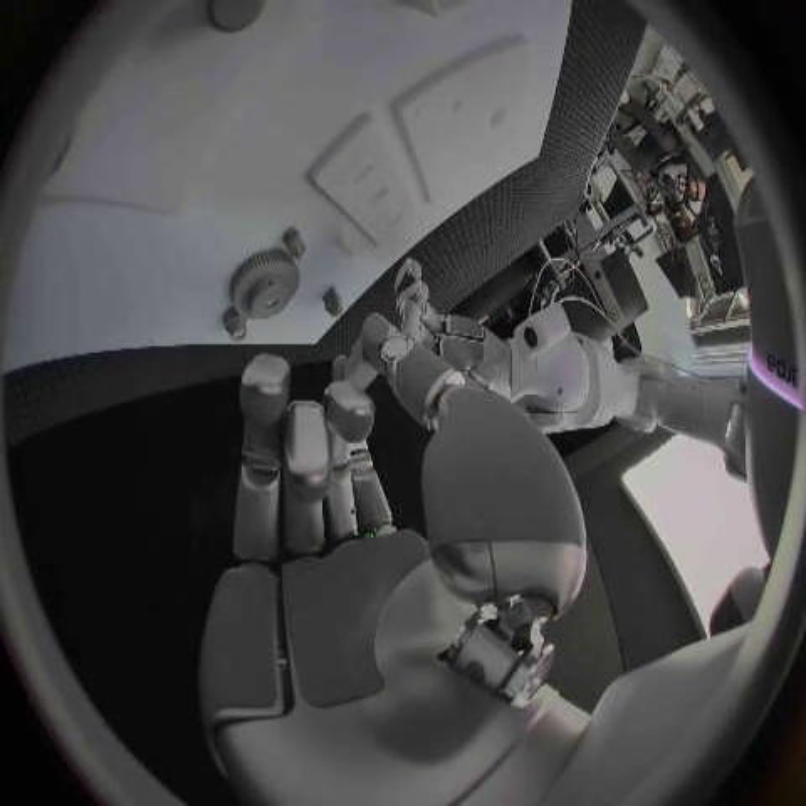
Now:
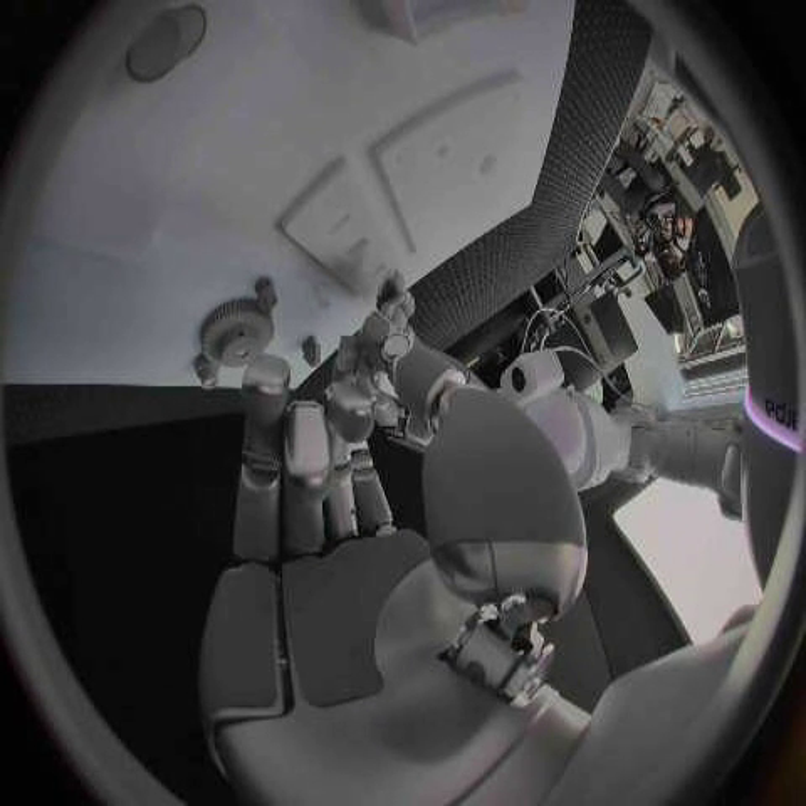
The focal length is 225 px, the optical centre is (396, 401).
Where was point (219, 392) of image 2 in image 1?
[247, 347]
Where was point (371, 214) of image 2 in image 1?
[392, 165]
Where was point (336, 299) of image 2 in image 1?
[358, 249]
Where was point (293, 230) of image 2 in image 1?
[321, 180]
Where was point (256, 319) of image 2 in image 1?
[284, 269]
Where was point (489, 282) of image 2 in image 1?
[499, 234]
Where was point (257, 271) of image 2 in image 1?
[287, 220]
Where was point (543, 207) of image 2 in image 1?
[550, 160]
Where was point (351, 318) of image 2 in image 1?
[371, 268]
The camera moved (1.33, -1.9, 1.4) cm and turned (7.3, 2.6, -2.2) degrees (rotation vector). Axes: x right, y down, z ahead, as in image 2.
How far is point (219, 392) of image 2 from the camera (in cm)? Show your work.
Same point in image 1: (247, 347)
Lens distortion: too large to triangulate
Estimated depth ≈ 21.0 cm
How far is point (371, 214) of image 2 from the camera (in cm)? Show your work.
Same point in image 1: (392, 165)
Lens distortion: too large to triangulate
Estimated depth ≈ 13.8 cm
